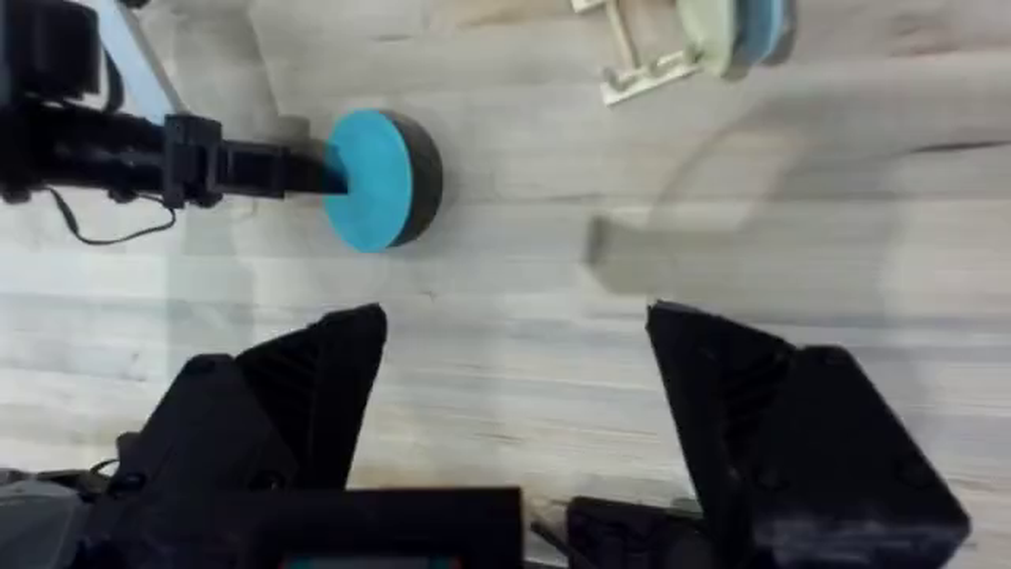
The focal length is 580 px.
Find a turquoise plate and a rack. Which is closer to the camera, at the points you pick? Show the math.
Turquoise plate: at (373, 179), depth: about 46.8 cm
Rack: at (653, 75), depth: about 39.8 cm
Compare the depths: 39.8 < 46.8
Closer to the camera: rack
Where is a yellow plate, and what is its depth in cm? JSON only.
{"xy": [708, 29], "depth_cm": 33.8}
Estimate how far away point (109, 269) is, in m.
0.602
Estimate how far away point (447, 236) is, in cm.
48.0
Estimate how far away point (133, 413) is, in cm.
63.0
